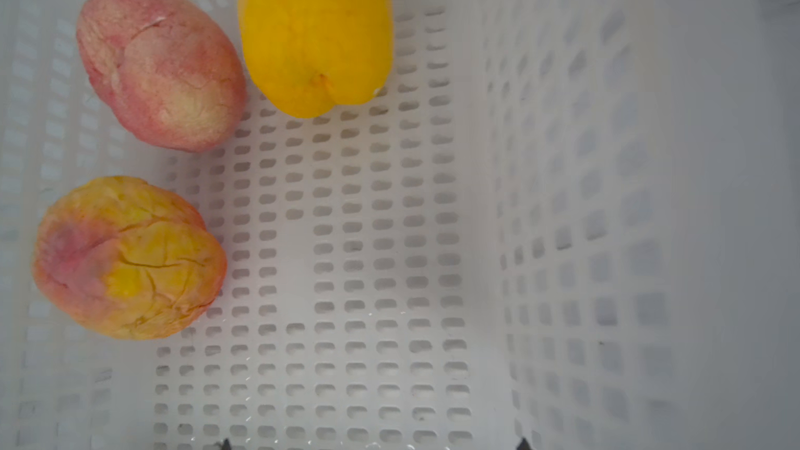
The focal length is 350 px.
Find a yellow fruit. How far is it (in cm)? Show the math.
Position in the image: (312, 4)
Opposite edges: (242, 38), (392, 38)
Size in the image = 392 − 242 = 150 px
Physical size ≈ 6.2 cm
Distance = focal length × physical size ÷ size in the image = 350 × 6.2 ÷ 150 = 14.5 cm
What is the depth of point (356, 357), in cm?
17.4
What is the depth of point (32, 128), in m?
0.174
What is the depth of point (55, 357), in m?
0.185
